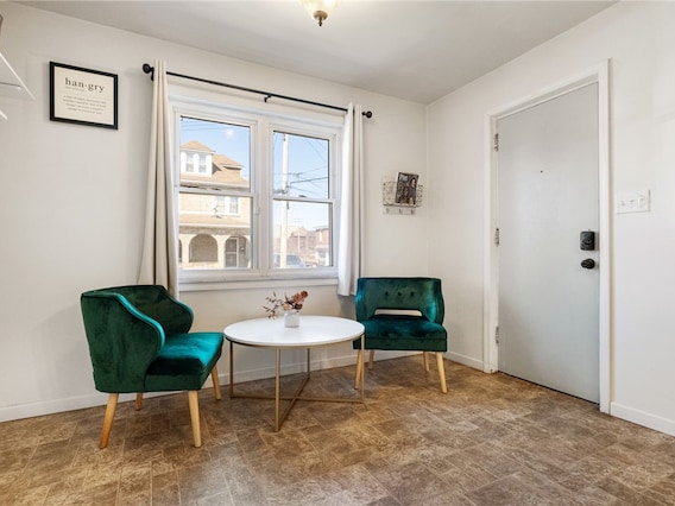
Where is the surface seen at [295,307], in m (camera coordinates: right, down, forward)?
(-0.29, 0.37, 2.56)

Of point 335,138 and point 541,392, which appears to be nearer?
point 541,392

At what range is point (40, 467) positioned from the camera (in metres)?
1.79

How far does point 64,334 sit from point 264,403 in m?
1.37

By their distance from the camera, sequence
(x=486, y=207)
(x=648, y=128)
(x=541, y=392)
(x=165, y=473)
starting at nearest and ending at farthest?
(x=165, y=473) → (x=648, y=128) → (x=541, y=392) → (x=486, y=207)

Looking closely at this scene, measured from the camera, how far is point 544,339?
2.78 metres

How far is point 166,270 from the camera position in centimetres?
259

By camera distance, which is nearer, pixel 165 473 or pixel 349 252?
pixel 165 473

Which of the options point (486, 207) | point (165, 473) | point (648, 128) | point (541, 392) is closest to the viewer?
point (165, 473)

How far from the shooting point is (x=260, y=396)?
2625 millimetres

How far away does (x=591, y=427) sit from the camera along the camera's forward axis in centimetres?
215

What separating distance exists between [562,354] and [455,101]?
2.39 m

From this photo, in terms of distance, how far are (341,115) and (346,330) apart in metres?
1.97

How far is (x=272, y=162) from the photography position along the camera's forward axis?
3197 millimetres

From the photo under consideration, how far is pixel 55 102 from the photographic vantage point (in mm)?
2401

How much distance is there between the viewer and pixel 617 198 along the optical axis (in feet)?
7.47

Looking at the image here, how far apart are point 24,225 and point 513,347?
3.59 metres

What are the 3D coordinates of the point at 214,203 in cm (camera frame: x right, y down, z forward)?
(-100, -40, 302)

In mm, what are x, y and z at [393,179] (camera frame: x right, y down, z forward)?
(557, -719, 3653)

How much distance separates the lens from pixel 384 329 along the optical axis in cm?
274

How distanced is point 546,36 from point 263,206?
8.04 ft

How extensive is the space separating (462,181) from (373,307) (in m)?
1.44

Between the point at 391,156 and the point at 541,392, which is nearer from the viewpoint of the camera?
the point at 541,392
